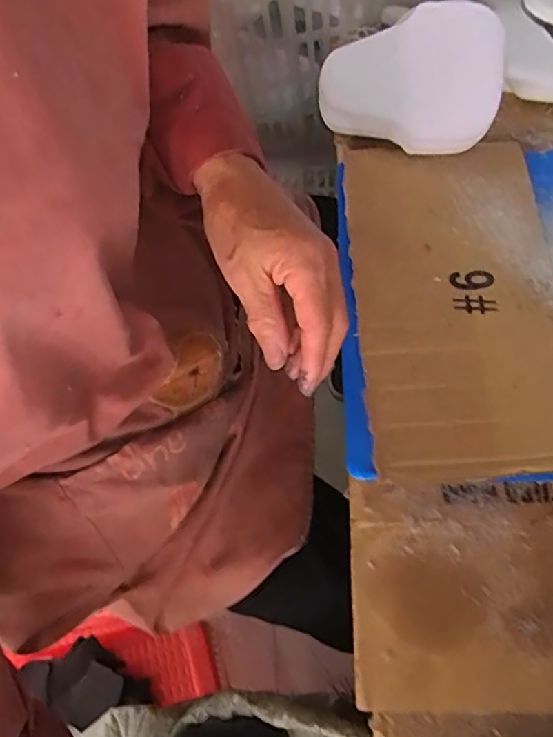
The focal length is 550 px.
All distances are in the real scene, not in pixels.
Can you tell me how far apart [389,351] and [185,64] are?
24.3cm

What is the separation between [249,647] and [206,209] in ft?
2.725

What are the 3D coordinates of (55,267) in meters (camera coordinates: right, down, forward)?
(-0.092, -0.042, 0.234)

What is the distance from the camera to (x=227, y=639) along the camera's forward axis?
0.950 m

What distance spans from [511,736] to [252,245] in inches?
14.15

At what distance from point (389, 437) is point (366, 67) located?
0.999ft

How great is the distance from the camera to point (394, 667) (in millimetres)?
370

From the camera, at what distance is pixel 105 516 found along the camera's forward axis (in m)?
0.417

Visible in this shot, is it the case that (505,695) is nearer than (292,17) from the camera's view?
Yes

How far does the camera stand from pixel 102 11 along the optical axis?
0.263 m

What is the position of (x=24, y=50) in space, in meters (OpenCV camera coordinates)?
(-0.095, -0.119, 0.214)

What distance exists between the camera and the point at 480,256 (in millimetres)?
460

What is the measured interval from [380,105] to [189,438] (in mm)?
315

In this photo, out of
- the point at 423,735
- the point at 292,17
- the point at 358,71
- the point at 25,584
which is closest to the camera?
the point at 423,735

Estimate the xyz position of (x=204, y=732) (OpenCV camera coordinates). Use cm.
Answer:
(-6.1, 30.9, 46.0)

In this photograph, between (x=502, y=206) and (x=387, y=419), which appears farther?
(x=502, y=206)

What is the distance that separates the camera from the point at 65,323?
26.5 cm

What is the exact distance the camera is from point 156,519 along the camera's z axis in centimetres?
43.5

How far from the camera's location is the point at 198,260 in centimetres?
45.2

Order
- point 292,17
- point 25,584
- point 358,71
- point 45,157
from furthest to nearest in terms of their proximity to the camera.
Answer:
point 292,17 → point 358,71 → point 25,584 → point 45,157

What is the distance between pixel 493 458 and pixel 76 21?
361 millimetres

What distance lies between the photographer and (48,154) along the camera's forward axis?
21.9 cm

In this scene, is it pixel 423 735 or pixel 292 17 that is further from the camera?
pixel 292 17
